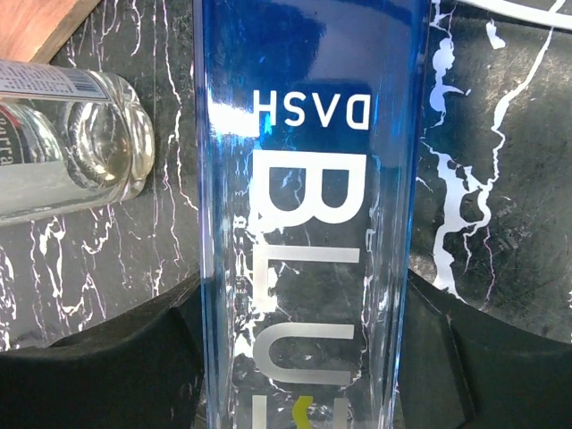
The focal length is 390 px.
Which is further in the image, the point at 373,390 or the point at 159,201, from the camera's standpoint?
the point at 159,201

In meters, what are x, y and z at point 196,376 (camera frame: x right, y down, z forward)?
(-0.025, 0.045, 0.109)

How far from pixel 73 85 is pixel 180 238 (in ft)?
0.359

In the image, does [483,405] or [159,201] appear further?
[159,201]

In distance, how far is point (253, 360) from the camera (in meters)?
0.105

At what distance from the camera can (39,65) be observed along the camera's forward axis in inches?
8.68

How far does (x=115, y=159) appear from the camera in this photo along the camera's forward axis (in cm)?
24.0

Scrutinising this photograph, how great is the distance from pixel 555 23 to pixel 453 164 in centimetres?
6.0

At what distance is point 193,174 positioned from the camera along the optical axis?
248mm

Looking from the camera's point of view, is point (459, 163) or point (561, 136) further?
point (459, 163)

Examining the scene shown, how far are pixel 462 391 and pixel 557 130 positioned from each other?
0.115 metres

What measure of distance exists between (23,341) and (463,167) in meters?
0.500

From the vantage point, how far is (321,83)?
0.301 ft

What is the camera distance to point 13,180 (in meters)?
0.196

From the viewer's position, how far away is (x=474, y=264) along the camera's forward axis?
16.5cm

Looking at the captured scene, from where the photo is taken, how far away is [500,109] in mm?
147

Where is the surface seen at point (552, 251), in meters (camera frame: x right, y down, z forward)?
(0.106, 0.015, 0.147)

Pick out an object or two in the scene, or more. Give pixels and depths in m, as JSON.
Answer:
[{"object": "wine bottle", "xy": [311, 179], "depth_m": 0.097}]
